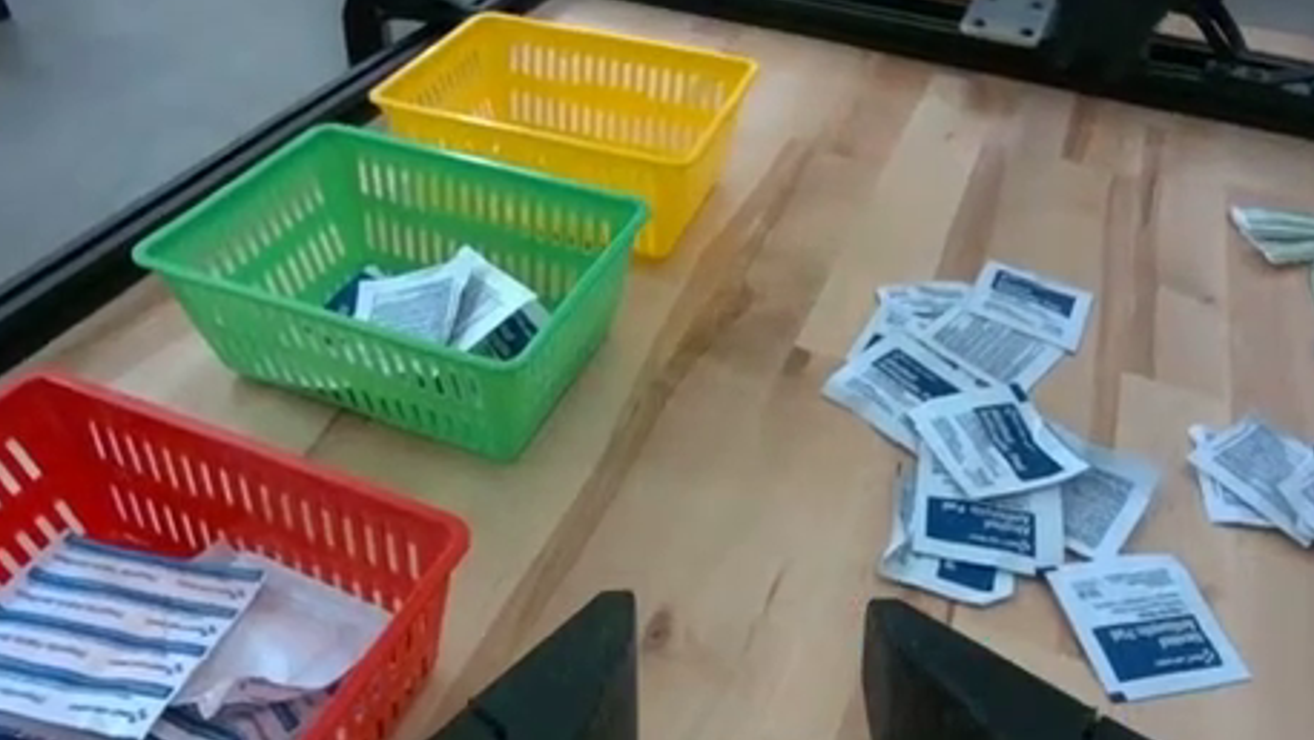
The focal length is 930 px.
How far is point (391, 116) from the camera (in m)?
0.405
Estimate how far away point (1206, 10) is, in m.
0.575
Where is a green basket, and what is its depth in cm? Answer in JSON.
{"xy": [360, 196], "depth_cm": 39.7}
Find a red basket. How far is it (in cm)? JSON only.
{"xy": [58, 460], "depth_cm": 27.9}
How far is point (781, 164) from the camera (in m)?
0.498
